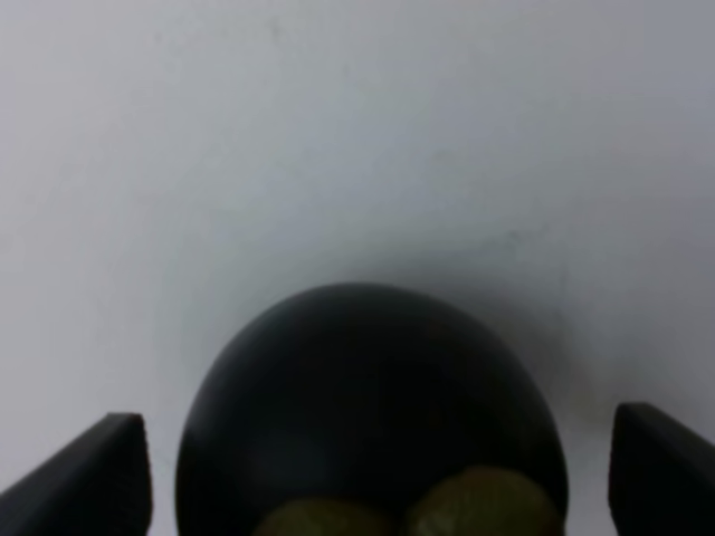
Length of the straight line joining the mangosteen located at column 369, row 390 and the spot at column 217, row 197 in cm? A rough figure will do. 6 centimeters
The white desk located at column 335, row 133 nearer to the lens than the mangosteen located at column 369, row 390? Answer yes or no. No
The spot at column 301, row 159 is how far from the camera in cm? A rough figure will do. 13 centimeters
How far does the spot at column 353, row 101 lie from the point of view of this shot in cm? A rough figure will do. 13 centimeters
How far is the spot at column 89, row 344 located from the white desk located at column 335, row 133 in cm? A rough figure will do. 7 centimeters
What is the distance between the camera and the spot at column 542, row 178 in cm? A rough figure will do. 13 centimeters
